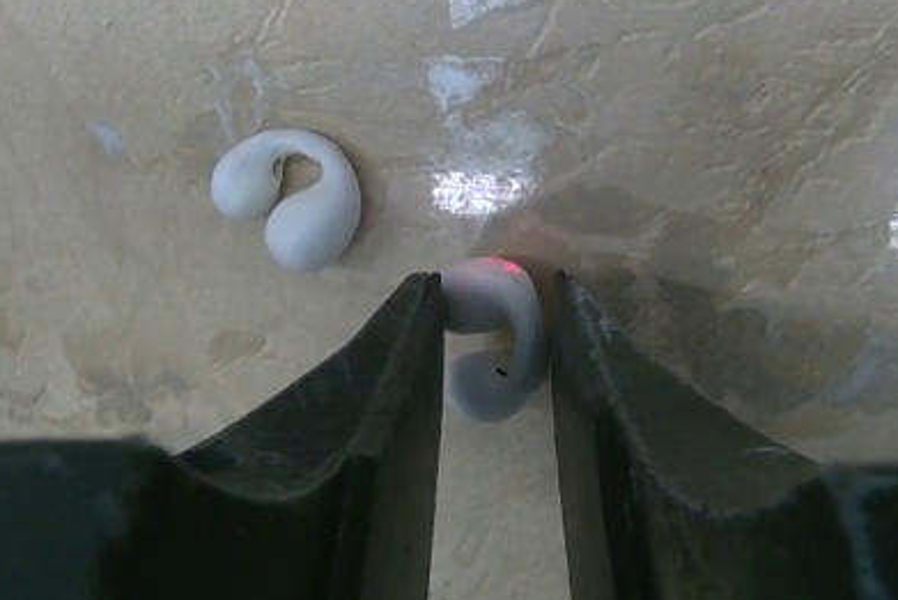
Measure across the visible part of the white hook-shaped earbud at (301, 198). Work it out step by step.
Physical size ≈ 2.7 cm
Edge pixels: (239, 144), (349, 241)
Apparent size = √((349 − 239)² + (241 − 144)²) = 147 px
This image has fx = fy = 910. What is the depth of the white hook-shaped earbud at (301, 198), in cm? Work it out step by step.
Distance from the camera = focal length × physical size / apparent size = 910 × 2.7 / 147 = 16.7 cm
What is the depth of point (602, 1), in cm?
14.5
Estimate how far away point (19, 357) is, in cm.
20.1
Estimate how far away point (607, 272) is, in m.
0.15
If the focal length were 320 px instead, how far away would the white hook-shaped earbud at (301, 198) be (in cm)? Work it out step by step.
Distance from the camera = focal length × physical size / apparent size = 320 × 2.7 / 147 = 5.9 cm
